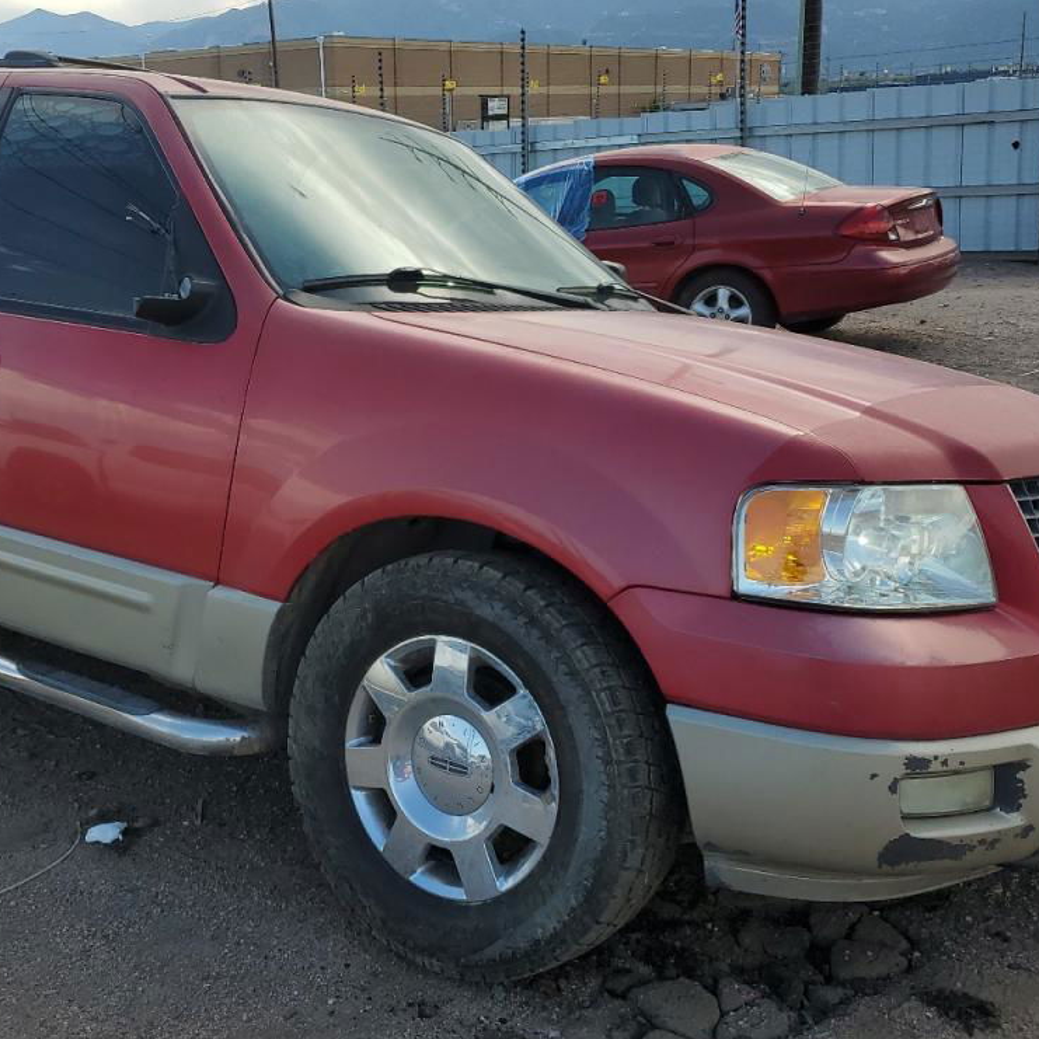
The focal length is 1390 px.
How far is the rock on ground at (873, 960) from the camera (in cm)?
295.5
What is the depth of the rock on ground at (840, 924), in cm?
312.3
